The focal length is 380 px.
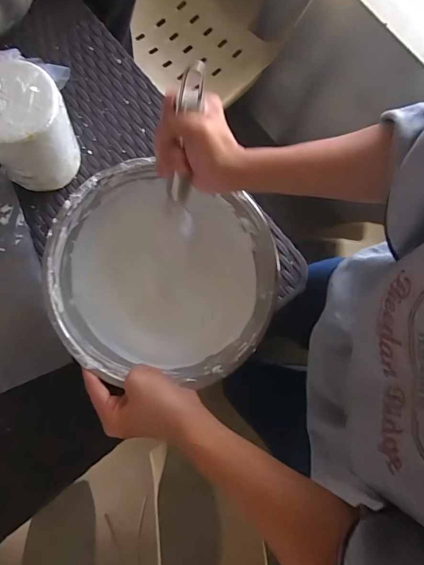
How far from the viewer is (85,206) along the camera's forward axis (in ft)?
1.32

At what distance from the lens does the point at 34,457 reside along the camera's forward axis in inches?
17.90

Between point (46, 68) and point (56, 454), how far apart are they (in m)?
0.52

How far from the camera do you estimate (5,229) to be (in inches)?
18.34

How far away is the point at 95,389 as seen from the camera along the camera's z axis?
14.56 inches

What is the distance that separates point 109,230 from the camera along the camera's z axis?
439mm

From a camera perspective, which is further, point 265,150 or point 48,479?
point 48,479

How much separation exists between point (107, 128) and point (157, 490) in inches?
24.97

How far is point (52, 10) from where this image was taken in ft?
1.64

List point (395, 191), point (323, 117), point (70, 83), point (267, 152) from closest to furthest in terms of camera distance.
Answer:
point (395, 191) < point (267, 152) < point (70, 83) < point (323, 117)

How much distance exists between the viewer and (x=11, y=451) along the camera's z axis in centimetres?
45.4

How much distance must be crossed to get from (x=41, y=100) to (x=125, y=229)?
0.562ft

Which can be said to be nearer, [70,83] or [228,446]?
[228,446]

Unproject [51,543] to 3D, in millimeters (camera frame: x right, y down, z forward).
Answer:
(-405, 631, 976)

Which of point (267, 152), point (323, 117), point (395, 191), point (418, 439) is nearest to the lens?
point (418, 439)

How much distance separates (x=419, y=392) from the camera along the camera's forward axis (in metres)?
0.28

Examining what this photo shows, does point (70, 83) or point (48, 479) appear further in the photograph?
point (70, 83)

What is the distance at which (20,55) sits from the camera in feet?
1.46

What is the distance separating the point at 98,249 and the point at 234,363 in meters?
0.20

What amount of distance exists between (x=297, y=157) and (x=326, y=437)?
28.9 cm

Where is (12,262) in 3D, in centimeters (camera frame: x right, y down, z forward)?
(-26.7, -2.8, 46.8)

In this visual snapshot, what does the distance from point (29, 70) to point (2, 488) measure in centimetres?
47.9

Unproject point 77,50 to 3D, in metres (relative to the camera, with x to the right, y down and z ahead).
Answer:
(-0.204, -0.358, 0.508)
